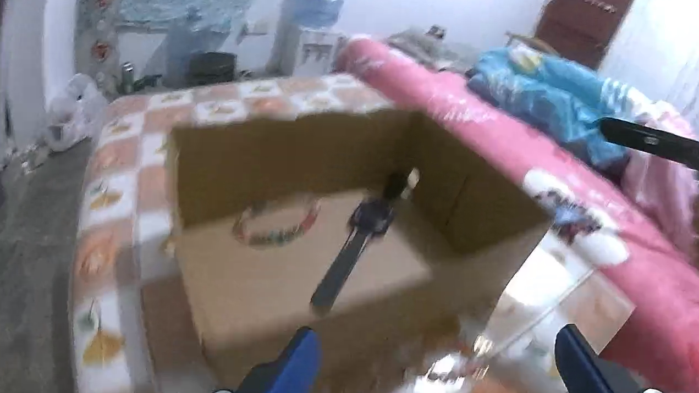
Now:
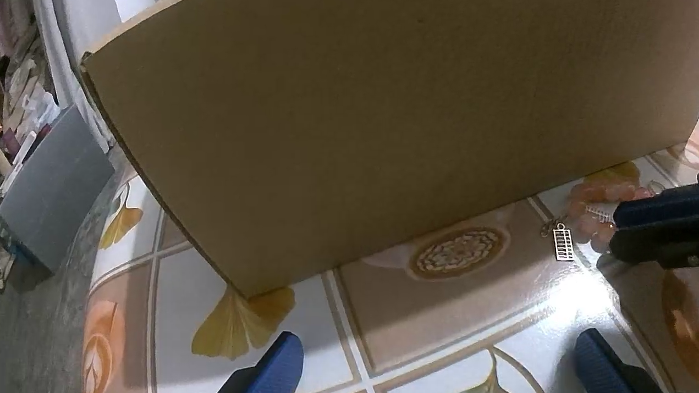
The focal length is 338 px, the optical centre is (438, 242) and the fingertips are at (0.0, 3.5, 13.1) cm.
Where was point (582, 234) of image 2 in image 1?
[421, 373]
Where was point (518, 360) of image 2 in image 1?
out of view
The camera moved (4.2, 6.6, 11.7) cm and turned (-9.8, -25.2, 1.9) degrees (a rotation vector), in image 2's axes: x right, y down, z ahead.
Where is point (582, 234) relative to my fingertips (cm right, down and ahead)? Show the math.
Match in image 1: (421, 373)
Lens distortion: too large to triangulate
Estimated depth ≈ 14.6 cm
Right of the camera ≈ 6.6 cm
Down from the camera ≈ -0.3 cm
From the fingertips = (right, down, depth) - fingertips = (6.6, -0.3, 14.6) - (0.0, 3.5, 13.1) = (6.6, -3.8, 1.5) cm
Would the fingertips close on that exact spot? no
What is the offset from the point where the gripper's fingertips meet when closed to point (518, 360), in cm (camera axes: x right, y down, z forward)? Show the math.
Match in image 1: out of view, so can't triangulate
Estimated depth ≈ 11.4 cm
Right of the camera ≈ 2.9 cm
Down from the camera ≈ 4.3 cm
From the fingertips = (right, down, depth) - fingertips = (2.9, 4.3, 11.4) - (0.0, 3.5, 13.1) = (2.9, 0.8, -1.7) cm
Would the fingertips close on that exact spot? maybe
